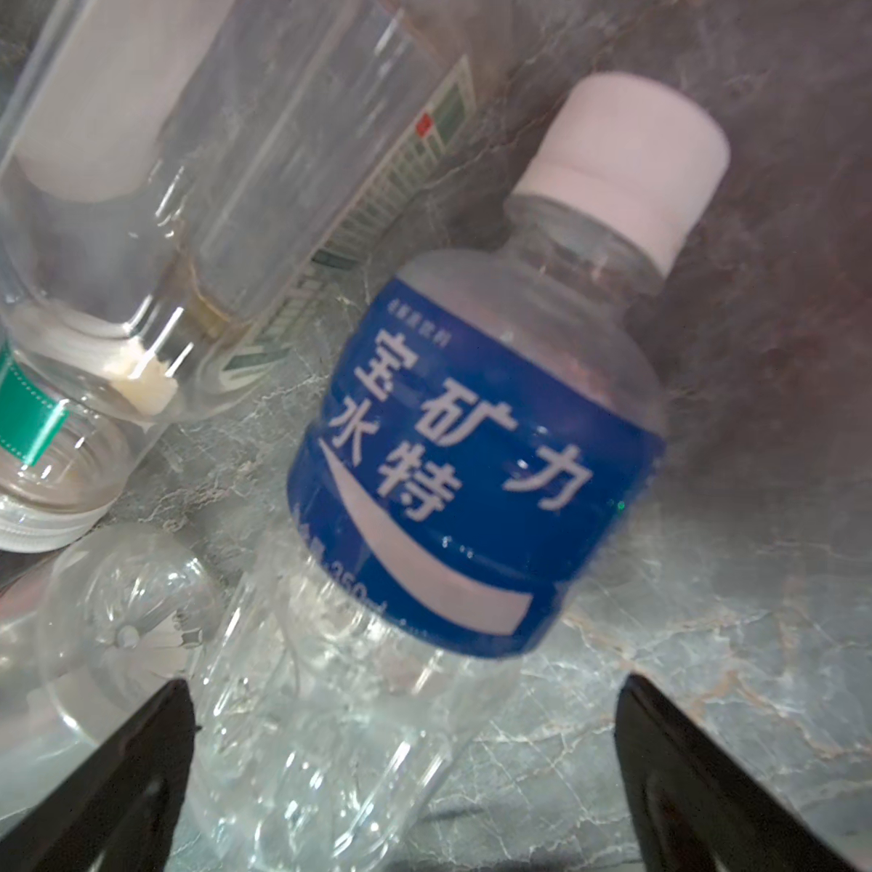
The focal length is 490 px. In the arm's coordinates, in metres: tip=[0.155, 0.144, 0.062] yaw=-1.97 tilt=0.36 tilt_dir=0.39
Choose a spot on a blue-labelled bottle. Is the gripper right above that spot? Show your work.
Blue-labelled bottle: at (466, 467)
Where the gripper would land: (441, 563)
Offset right in the image ≈ 0.013 m
Offset up in the image ≈ 0.047 m
Image right, in the arm's axes = (cos(yaw), sin(yaw)) = (cos(-1.97), sin(-1.97)) = (-0.389, -0.921)
Image up, in the arm's axes = (-sin(yaw), cos(yaw)) = (0.921, -0.389)
Move = offset right × image right + offset up × image up = 0.013 × (-0.389, -0.921) + 0.047 × (0.921, -0.389) = (0.038, -0.030) m
Target = tip + move = (0.155, 0.144) + (0.038, -0.030) = (0.193, 0.114) m
Distance to move = √(0.038² + (-0.030)²) = 0.048 m
Lined up (within 0.02 m)? 0.048 ≥ 0.02, so no
